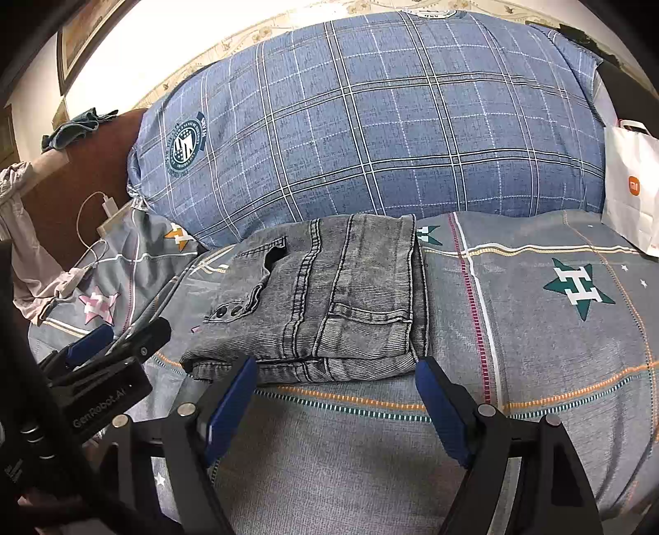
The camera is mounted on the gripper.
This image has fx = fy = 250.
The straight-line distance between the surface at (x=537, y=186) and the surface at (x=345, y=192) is 37 cm.
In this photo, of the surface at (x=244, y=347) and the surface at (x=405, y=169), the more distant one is the surface at (x=405, y=169).
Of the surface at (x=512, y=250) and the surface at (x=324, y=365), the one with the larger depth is the surface at (x=512, y=250).
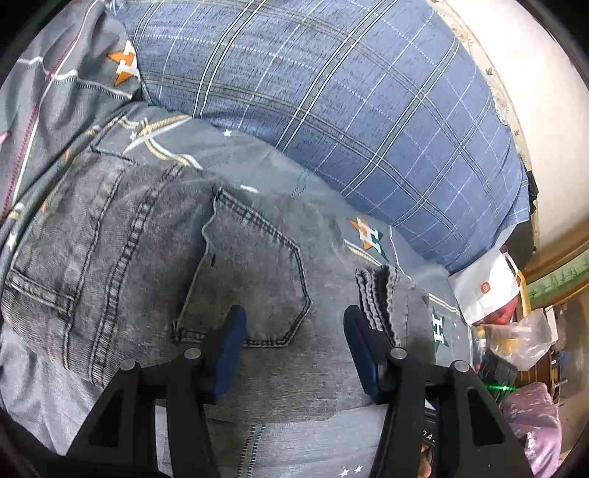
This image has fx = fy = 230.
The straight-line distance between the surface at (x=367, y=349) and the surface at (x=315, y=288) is 16 cm.
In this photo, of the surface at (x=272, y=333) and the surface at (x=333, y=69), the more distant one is the surface at (x=333, y=69).
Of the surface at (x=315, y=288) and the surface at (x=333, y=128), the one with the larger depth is the surface at (x=333, y=128).
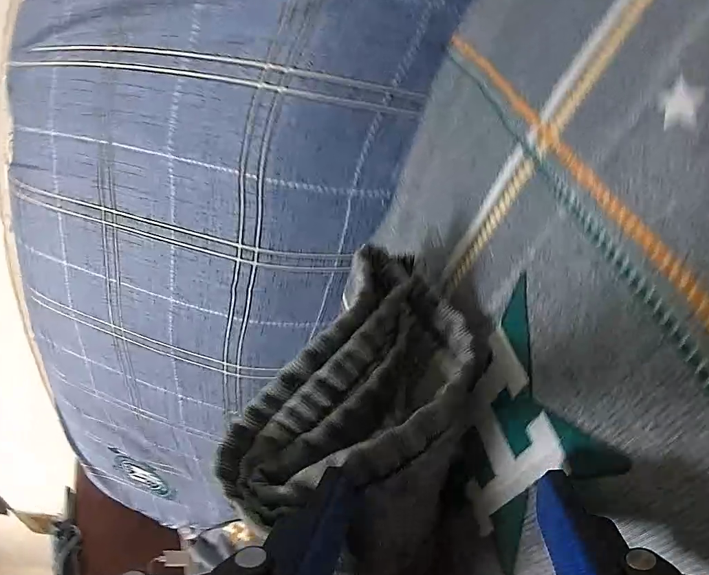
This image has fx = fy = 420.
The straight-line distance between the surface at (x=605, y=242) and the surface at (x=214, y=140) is 30 cm.
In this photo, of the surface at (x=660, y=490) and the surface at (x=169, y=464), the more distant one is the surface at (x=169, y=464).
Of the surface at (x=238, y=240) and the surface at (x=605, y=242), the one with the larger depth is the surface at (x=238, y=240).
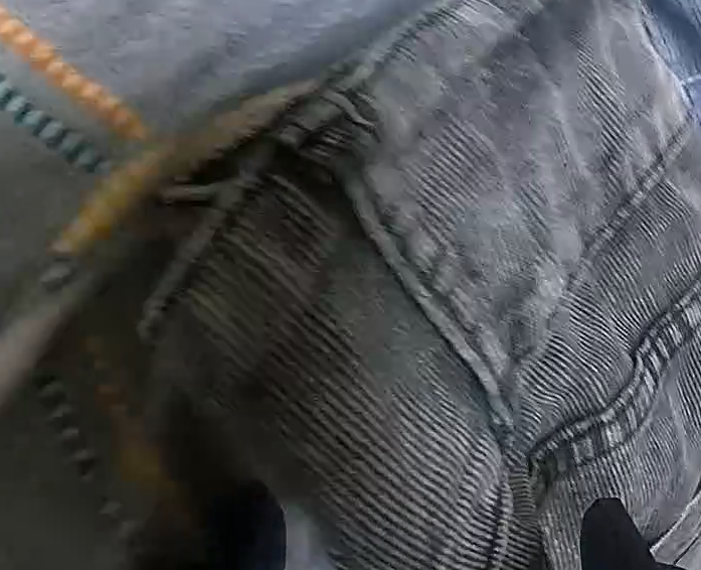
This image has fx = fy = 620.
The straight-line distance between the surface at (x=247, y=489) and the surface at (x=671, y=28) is 31 cm.
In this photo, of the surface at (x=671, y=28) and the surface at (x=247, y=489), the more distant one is the surface at (x=671, y=28).
